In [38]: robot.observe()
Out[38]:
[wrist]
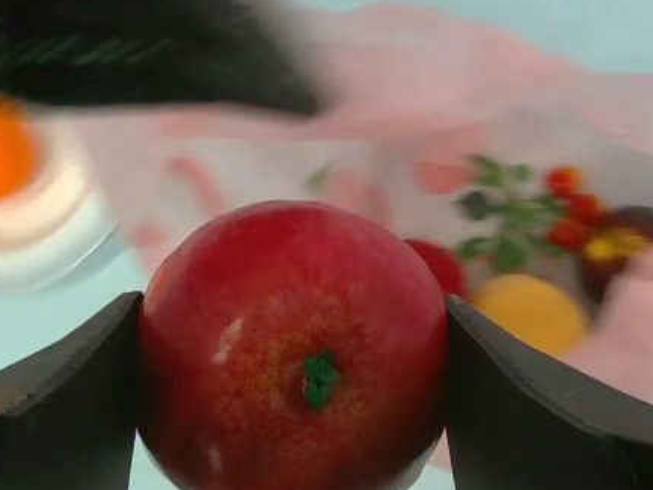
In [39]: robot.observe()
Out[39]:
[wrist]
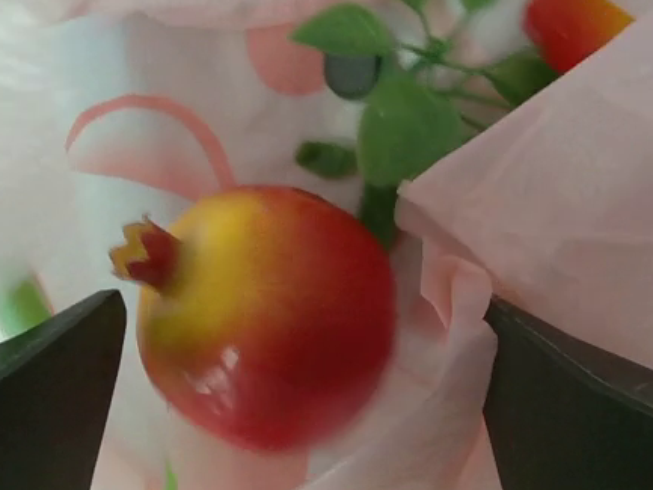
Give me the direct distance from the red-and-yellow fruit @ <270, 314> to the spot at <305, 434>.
Roughly 3.1 cm.

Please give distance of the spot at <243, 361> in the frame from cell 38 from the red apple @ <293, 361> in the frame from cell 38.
Roughly 0.9 cm in a straight line.

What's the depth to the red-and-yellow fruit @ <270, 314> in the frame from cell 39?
Roughly 12.9 cm from the viewpoint.

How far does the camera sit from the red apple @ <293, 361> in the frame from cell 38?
Estimated at 10.6 cm.

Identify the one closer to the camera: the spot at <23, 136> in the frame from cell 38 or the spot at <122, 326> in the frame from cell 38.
The closer one is the spot at <122, 326> in the frame from cell 38.

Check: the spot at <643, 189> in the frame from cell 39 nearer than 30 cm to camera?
yes

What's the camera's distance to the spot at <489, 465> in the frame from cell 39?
I'd say 14.1 cm.

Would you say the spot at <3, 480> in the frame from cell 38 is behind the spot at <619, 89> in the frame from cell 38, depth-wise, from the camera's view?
no

